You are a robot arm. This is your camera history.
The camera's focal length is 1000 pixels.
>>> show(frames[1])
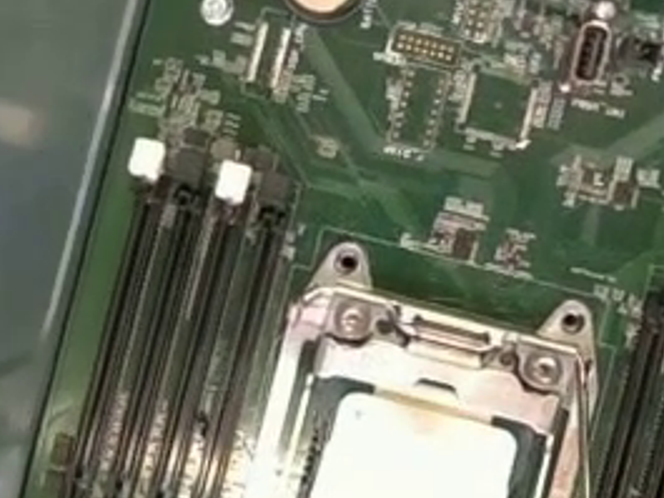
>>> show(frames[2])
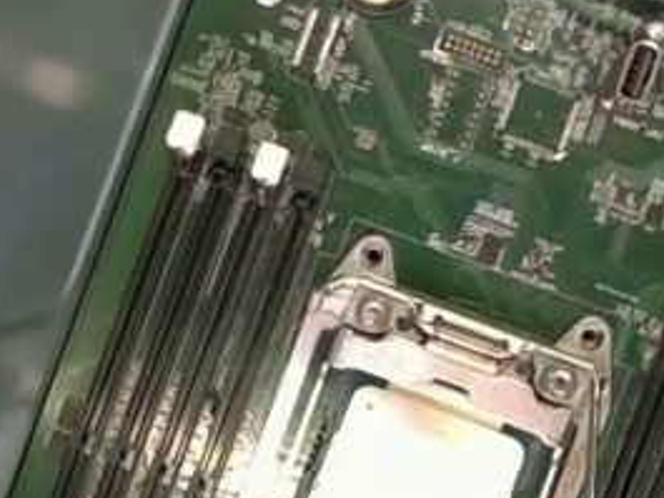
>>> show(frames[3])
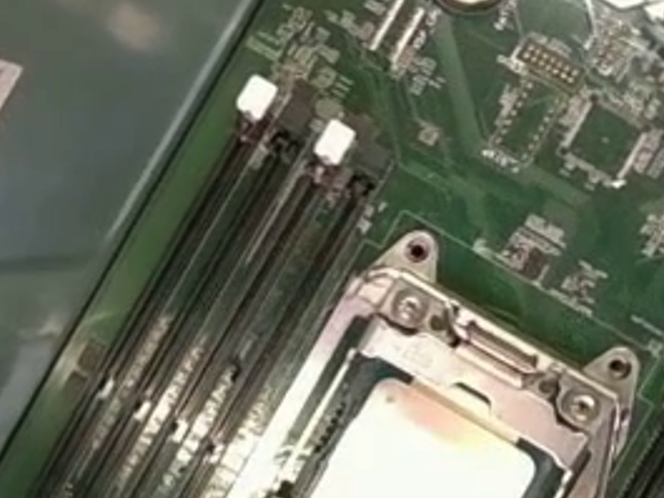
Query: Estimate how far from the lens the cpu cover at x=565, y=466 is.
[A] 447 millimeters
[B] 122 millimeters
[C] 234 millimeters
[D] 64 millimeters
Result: [C] 234 millimeters
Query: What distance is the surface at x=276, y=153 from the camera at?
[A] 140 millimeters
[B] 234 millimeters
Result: [B] 234 millimeters
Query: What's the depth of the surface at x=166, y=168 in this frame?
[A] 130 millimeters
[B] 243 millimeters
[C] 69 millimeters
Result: [B] 243 millimeters
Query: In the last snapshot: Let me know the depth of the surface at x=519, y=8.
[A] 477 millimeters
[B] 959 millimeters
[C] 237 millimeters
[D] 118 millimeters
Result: [C] 237 millimeters
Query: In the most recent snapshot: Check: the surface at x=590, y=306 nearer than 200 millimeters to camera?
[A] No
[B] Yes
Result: [A] No
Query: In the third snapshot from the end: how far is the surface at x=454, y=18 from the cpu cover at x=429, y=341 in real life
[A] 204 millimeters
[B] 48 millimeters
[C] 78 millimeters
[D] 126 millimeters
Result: [C] 78 millimeters
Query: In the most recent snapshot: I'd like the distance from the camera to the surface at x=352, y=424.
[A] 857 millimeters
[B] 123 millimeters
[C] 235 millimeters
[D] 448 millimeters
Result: [C] 235 millimeters
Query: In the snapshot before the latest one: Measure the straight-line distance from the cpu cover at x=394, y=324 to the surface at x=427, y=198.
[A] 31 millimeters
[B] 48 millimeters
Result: [A] 31 millimeters
